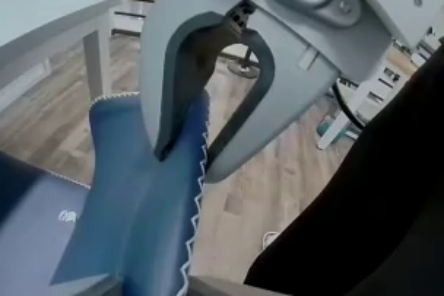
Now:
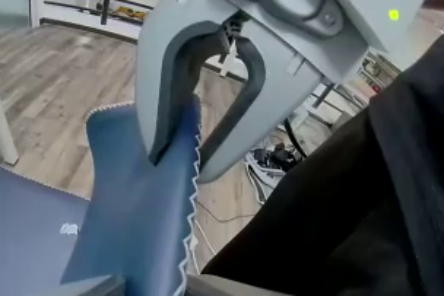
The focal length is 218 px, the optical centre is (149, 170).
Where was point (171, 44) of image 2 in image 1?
moved
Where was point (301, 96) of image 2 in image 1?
moved
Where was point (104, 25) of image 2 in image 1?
hidden
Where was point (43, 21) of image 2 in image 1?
[114, 31]
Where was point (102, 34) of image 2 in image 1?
hidden
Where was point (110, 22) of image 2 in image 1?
hidden
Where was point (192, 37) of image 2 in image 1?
on the gripper
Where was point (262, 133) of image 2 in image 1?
moved
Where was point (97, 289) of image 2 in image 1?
on the gripper
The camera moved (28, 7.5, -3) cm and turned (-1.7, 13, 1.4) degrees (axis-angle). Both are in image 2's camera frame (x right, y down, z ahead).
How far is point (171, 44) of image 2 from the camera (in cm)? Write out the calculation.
Same point in image 1: it moved, so can't triangulate
Depth by eye ≈ 10.9 cm
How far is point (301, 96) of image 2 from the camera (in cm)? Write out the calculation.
Same point in image 1: it moved, so can't triangulate
Depth by eye ≈ 9.4 cm
